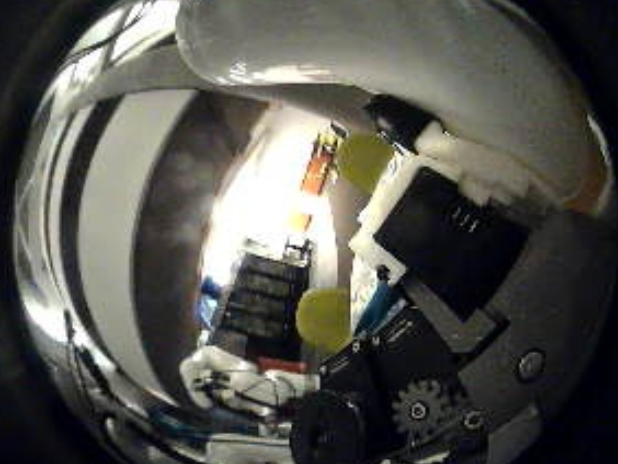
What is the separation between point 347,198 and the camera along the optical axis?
11.019ft

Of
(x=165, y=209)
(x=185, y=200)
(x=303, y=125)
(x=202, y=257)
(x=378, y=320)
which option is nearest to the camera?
(x=378, y=320)

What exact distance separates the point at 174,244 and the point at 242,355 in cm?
298.1

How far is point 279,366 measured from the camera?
92.17 inches

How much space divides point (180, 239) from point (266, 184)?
11.531 feet

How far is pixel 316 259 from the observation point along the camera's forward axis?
13.941 feet

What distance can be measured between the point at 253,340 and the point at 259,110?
4.740 metres

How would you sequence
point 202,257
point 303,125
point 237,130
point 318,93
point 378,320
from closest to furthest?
1. point 378,320
2. point 318,93
3. point 237,130
4. point 202,257
5. point 303,125

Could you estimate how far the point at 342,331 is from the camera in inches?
42.18

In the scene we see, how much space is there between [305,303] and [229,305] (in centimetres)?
319.4

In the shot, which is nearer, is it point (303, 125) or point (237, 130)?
point (237, 130)

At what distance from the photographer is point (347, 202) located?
329.0 centimetres

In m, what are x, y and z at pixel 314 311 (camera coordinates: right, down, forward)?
(0.035, 0.562, 1.106)

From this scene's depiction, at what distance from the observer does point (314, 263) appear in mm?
4285

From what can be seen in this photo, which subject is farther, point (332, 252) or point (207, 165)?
point (332, 252)

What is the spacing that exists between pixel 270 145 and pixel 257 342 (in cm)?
563.4

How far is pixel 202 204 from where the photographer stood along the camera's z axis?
237.8 cm

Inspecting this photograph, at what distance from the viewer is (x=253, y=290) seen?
374.4 cm

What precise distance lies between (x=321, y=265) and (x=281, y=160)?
3612mm

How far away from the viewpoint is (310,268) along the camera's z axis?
4476mm

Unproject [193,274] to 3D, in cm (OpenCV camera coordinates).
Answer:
(-216.4, 80.9, 272.3)

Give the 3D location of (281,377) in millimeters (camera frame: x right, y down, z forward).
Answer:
(-106, 540, 489)

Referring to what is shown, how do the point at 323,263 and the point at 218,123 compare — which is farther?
the point at 323,263
